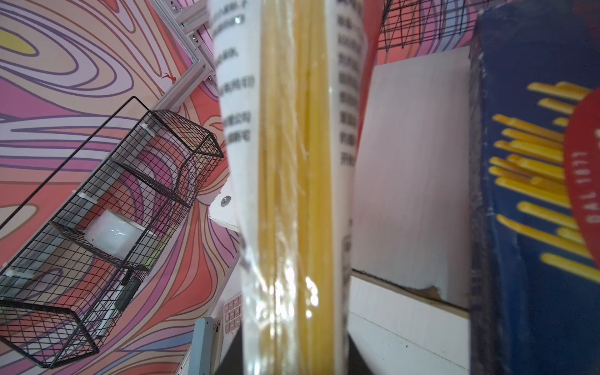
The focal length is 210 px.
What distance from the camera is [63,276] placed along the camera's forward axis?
0.366 metres

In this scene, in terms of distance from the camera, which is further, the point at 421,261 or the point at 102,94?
the point at 102,94

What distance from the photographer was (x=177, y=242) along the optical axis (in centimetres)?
53.8

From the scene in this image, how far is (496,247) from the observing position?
0.246 feet

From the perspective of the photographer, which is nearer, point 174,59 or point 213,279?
point 174,59

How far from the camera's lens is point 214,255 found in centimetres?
62.3

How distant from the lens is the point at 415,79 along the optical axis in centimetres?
18.4

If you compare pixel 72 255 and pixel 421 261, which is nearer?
pixel 421 261

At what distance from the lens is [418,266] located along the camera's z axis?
10.8cm

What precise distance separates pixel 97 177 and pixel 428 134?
1.595ft

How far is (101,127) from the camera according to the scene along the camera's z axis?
372 millimetres

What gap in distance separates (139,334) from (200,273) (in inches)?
6.74

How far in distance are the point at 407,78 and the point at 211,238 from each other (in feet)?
1.916

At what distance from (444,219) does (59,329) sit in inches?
24.08

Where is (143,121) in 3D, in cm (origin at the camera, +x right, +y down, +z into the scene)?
(-28.7, -12.2, 41.8)

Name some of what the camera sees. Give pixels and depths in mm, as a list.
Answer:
- spaghetti box (535,194): 77 mm

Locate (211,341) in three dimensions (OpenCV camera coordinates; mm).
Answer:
(-174, 331, 480)

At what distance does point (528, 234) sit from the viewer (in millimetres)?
73
